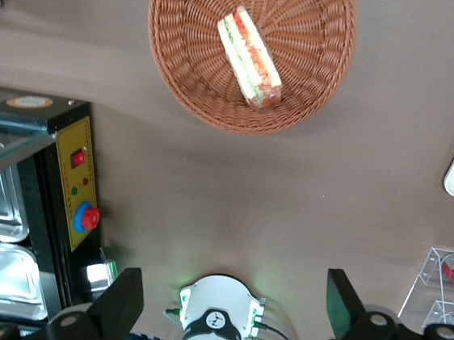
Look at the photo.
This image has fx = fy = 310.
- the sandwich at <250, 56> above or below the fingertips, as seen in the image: above
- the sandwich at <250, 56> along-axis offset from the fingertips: 11.4 inches
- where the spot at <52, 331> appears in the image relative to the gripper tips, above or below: below
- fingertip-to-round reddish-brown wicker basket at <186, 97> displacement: 4.0 inches to the left, 4.5 inches up, 13.7 inches forward
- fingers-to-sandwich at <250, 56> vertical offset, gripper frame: 6.5 inches up
